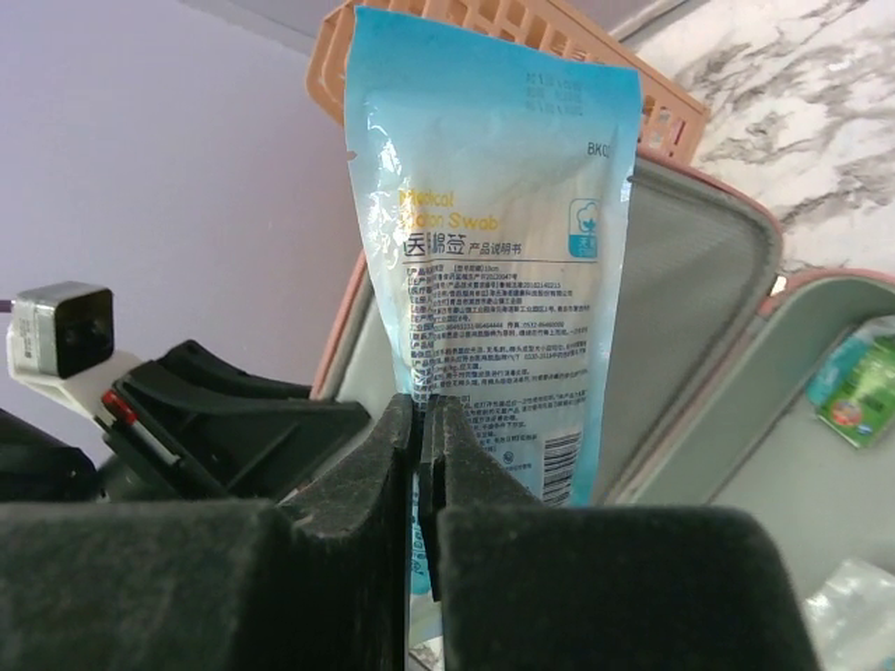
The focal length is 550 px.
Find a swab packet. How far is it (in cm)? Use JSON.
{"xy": [490, 238], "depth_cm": 13.8}
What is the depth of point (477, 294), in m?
0.14
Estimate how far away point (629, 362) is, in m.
0.32
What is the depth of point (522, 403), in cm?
15.0
